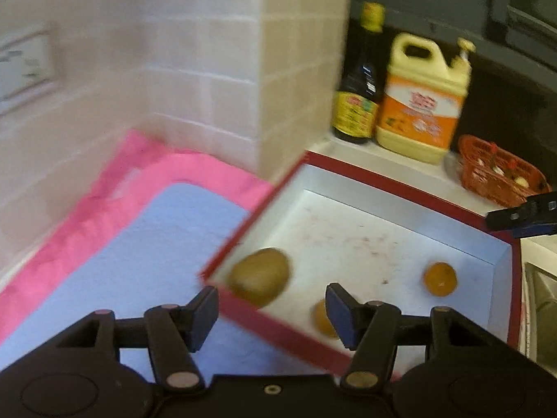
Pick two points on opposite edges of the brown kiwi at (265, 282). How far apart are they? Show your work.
Actual span ~ 5.1 cm
Edges: (246, 257), (277, 297)
Apparent span = sqrt((277 - 246)**2 + (297 - 257)**2) = 51 px
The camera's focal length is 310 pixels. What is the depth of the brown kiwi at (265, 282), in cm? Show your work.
Distance from the camera = focal length * actual span / apparent span = 310 * 5.1 / 51 = 31.0 cm
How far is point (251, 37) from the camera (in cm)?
29.1
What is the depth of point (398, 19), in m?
0.43
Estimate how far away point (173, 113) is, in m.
0.42
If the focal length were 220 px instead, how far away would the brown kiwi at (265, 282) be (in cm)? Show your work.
Distance from the camera = focal length * actual span / apparent span = 220 * 5.1 / 51 = 22.0 cm
